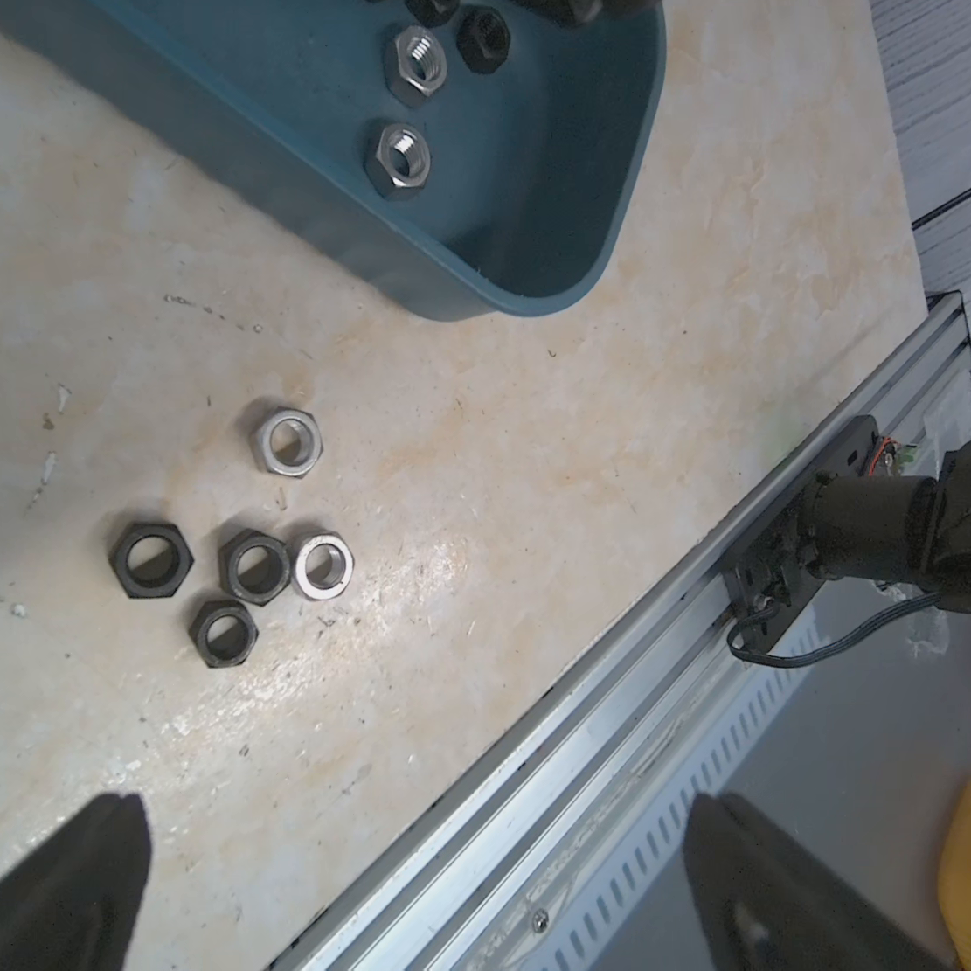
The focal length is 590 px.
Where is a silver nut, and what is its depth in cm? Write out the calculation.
Location: (417, 62)
Edge pixels: (390, 89), (438, 41)
Size in pixels = √((438 - 390)² + (89 - 41)²) = 68 px
Physical size ≈ 2.8 cm
Distance = focal length · physical size / size in pixels = 590 · 2.8 / 68 = 24.3 cm
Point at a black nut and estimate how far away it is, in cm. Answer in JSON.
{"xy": [149, 583], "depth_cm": 19.6}
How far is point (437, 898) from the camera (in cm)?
26.3
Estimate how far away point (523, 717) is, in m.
0.29
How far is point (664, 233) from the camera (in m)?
0.34
